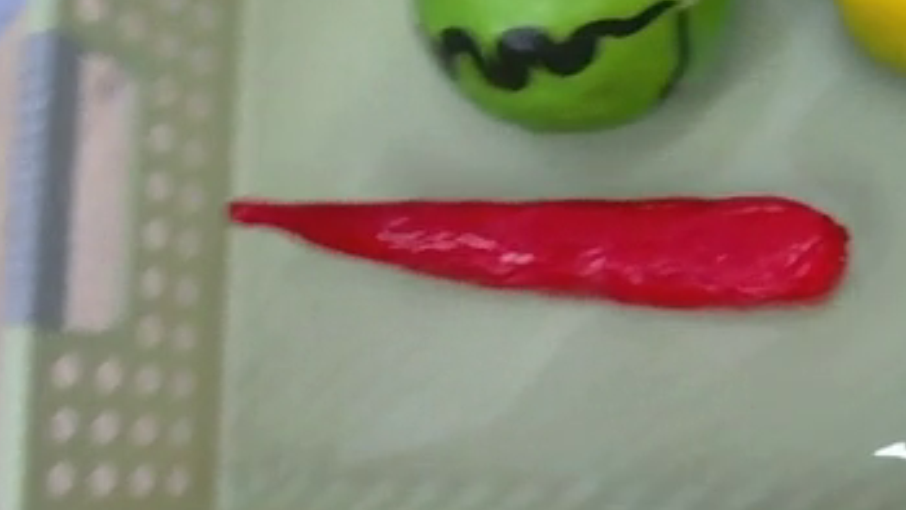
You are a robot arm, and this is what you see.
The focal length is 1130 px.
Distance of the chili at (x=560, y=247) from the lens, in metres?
roughly 0.300 metres
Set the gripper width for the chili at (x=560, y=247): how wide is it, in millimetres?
roughly 25 millimetres
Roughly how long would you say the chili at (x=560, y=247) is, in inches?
roughly 5.4 inches
